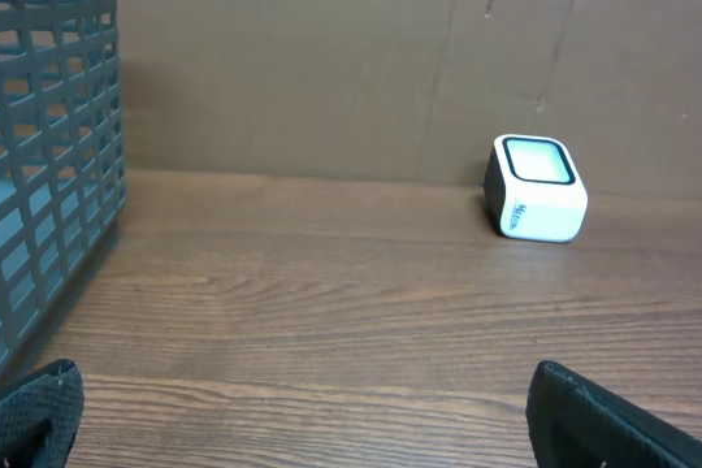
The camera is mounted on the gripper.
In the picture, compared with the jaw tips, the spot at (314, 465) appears lower.
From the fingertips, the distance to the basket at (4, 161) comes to 22 centimeters.
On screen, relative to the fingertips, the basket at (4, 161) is higher.
